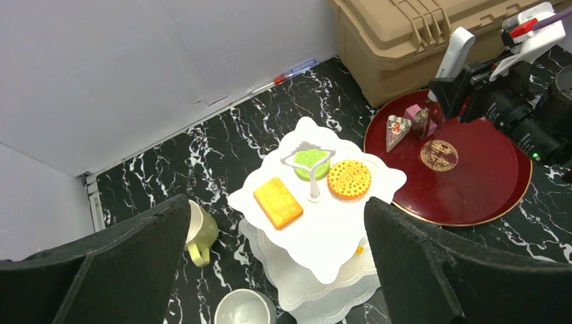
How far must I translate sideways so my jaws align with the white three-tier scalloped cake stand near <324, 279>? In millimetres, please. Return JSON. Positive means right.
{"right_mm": 45}
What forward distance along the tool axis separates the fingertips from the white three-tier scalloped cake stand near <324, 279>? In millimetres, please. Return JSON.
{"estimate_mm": 12}
